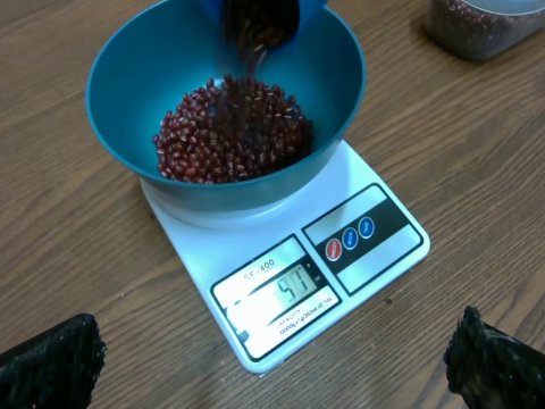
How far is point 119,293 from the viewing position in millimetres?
265

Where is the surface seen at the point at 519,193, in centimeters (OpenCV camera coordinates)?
(19.5, -0.9, 28.4)

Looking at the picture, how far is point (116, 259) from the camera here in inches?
10.94

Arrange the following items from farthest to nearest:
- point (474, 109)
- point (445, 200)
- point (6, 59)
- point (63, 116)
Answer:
point (6, 59)
point (63, 116)
point (474, 109)
point (445, 200)

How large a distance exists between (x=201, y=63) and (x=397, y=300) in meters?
0.231

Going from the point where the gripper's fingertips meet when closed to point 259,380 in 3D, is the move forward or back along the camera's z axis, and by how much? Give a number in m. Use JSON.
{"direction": "forward", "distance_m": 0.137}

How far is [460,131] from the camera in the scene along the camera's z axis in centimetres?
31.6

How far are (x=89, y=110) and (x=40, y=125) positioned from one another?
18.3 cm

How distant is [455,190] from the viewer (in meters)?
0.288

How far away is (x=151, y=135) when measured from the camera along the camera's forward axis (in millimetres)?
270

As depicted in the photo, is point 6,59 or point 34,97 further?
point 6,59

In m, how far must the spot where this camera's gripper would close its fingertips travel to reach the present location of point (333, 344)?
0.160

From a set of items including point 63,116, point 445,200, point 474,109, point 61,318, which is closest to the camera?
point 61,318

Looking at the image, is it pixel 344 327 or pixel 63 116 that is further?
pixel 63 116

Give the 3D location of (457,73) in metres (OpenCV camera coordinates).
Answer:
(0.179, -0.127, 0.350)

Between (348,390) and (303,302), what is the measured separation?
0.195 feet

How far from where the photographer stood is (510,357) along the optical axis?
0.241ft

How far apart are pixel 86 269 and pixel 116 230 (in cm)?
3.6

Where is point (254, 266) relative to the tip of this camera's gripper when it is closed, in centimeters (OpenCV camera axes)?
(-1.3, 0.7, 15.2)

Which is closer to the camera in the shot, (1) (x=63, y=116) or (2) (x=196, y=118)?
(2) (x=196, y=118)

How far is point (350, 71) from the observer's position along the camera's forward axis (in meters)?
0.233

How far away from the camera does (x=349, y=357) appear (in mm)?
235

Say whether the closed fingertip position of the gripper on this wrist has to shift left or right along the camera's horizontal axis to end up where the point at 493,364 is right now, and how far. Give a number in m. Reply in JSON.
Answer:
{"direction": "right", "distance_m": 0.047}

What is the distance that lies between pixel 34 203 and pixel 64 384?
273 millimetres

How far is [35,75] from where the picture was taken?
38.5 centimetres

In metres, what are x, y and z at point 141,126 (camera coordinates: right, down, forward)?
(-0.093, -0.055, 0.265)

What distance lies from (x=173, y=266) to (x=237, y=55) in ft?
0.562
